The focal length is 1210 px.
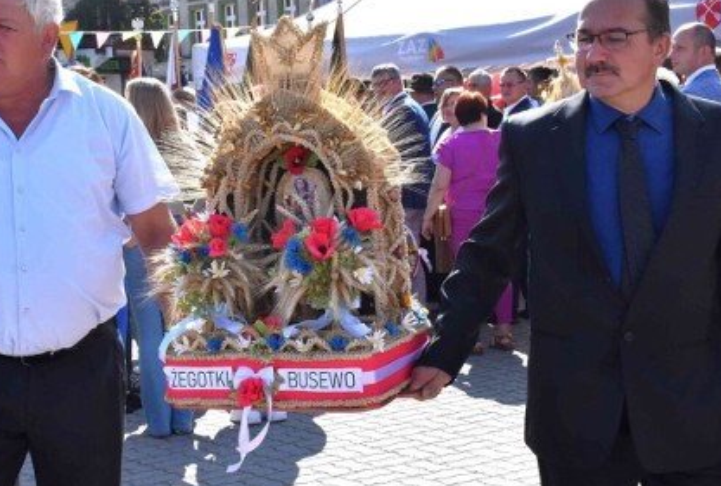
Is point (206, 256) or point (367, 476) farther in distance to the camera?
point (367, 476)

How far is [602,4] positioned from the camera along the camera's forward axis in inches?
123

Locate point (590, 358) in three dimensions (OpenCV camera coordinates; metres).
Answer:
(0.58, 0.29, 3.07)

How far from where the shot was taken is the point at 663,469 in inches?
118

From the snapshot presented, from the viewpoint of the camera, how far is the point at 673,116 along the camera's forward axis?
313 cm

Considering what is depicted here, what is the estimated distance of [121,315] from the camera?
7.64m

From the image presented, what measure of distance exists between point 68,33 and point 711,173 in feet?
73.2

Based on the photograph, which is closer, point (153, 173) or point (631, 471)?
point (631, 471)

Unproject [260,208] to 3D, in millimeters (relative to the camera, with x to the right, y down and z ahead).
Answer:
(-343, -118, 4134)

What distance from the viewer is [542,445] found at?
3162 millimetres

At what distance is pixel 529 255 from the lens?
10.9 feet

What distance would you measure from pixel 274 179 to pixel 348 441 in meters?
3.29

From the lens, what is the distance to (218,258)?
12.7 feet

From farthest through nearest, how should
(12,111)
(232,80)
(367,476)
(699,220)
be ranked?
(367,476) > (232,80) > (12,111) > (699,220)

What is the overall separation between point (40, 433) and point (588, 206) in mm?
1660

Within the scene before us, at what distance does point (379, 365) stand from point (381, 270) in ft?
1.45

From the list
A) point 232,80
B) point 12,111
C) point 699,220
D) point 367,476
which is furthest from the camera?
point 367,476

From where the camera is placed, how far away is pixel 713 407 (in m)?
3.05

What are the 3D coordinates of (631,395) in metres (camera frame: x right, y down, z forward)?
(0.67, 0.38, 3.01)

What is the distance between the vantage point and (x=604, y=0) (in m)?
3.13

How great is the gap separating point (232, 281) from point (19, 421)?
84cm

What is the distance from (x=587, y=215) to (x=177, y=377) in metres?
1.42

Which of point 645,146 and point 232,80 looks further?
point 232,80
